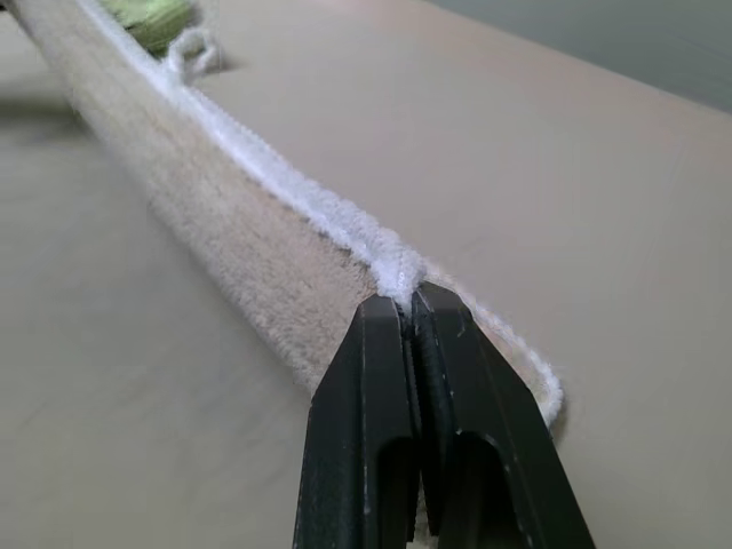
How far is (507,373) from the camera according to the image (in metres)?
0.066

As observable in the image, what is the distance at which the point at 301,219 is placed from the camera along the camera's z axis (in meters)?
0.117

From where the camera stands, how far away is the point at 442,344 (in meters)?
0.069

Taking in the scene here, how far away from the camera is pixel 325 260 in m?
0.111

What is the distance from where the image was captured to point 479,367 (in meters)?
0.066

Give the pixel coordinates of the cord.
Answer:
(395,268)

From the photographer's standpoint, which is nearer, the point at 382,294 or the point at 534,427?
the point at 534,427

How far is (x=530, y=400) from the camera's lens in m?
0.064

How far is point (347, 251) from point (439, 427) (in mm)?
55

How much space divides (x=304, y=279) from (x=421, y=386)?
2.12 inches

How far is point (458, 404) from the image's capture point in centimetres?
6.0

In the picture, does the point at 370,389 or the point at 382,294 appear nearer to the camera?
the point at 370,389

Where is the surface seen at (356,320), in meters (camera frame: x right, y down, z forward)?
(-0.001, 0.008, 0.079)

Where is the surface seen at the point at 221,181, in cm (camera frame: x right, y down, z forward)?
(-4.3, -2.9, 14.0)

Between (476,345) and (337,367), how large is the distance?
0.022m

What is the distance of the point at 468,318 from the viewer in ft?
0.250
